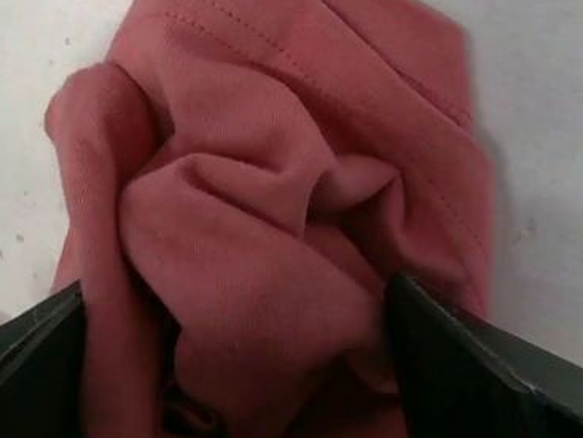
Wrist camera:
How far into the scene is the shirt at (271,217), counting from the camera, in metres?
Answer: Approx. 0.124 m.
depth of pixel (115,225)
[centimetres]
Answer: Approx. 13.1 cm.
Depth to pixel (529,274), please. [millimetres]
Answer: Approx. 154 mm.
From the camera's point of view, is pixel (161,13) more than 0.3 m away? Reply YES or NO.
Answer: NO.
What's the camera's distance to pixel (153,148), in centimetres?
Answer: Approx. 14.5 cm.
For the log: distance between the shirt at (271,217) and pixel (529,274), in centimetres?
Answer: Approx. 6.9 cm.
